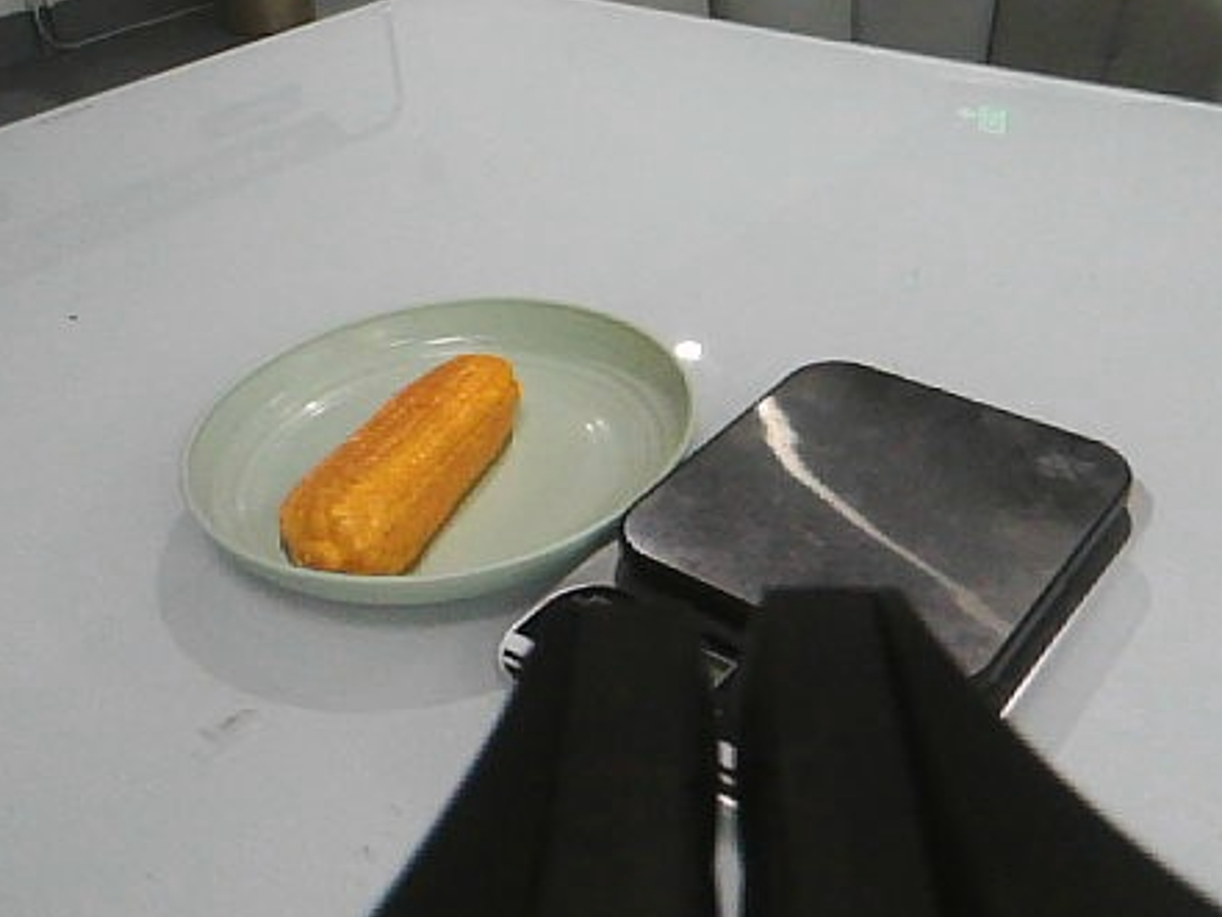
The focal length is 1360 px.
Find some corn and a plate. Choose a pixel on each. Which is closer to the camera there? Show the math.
Corn: pixel (364, 513), depth ≈ 46.4 cm
Plate: pixel (605, 416), depth ≈ 56.9 cm
Depths: 46.4 < 56.9
Answer: corn
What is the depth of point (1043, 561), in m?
0.431
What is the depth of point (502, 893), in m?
0.081
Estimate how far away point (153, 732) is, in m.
0.438
